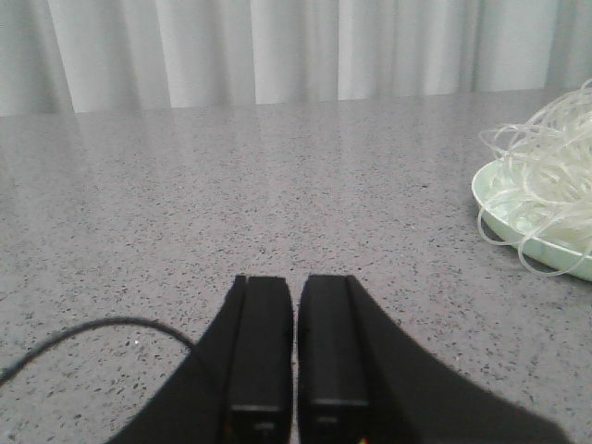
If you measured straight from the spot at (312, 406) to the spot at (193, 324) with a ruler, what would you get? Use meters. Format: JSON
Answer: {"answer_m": 0.174}
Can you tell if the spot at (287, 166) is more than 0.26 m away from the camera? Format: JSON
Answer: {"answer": true}
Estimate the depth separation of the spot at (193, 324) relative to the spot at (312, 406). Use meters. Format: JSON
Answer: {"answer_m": 0.162}
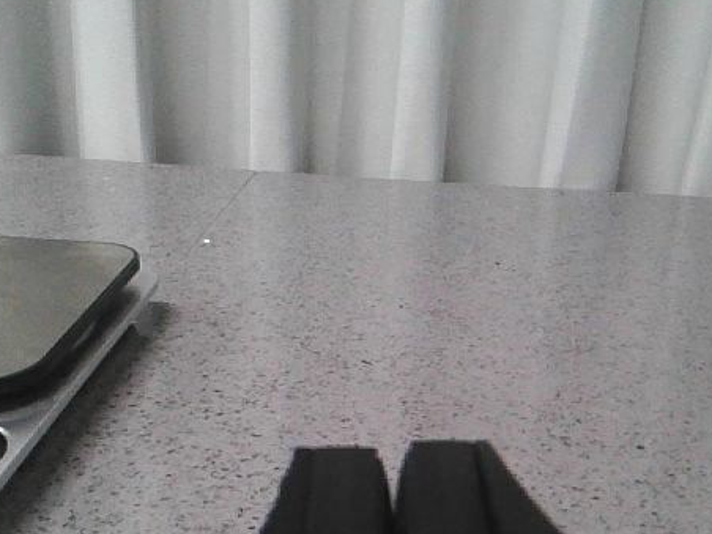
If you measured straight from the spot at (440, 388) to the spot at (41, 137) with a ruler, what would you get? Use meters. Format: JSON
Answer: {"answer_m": 0.553}
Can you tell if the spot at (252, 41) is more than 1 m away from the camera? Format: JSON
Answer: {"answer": false}
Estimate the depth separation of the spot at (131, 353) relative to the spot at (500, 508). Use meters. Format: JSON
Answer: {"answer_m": 0.285}
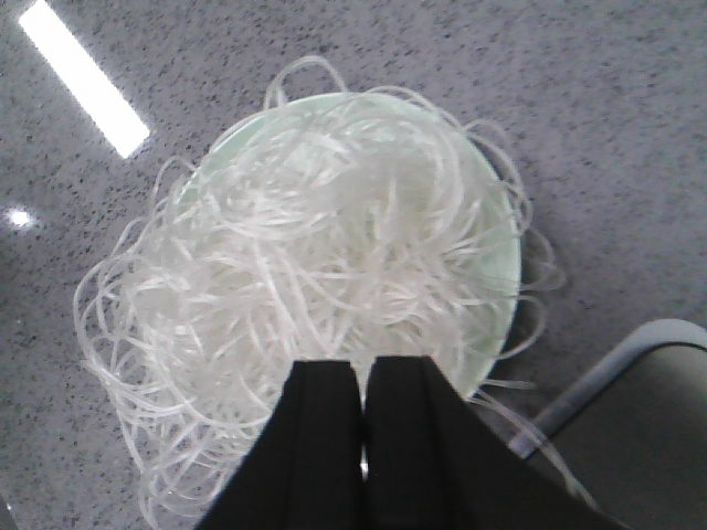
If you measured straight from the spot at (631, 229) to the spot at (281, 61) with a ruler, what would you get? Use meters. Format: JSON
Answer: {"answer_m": 0.212}
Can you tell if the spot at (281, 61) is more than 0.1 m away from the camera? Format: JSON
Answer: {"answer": true}
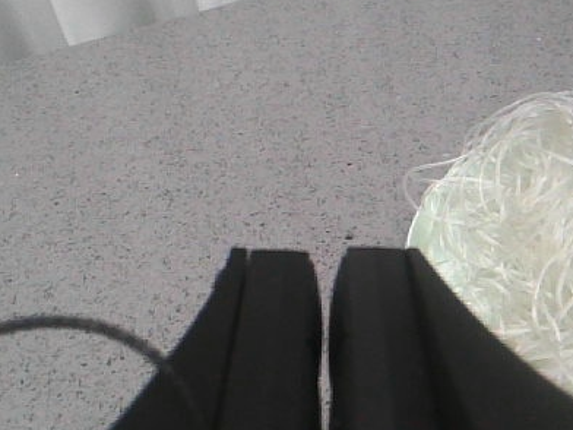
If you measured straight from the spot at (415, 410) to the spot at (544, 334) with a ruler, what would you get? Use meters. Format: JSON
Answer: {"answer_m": 0.245}
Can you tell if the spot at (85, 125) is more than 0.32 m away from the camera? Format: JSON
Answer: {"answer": true}
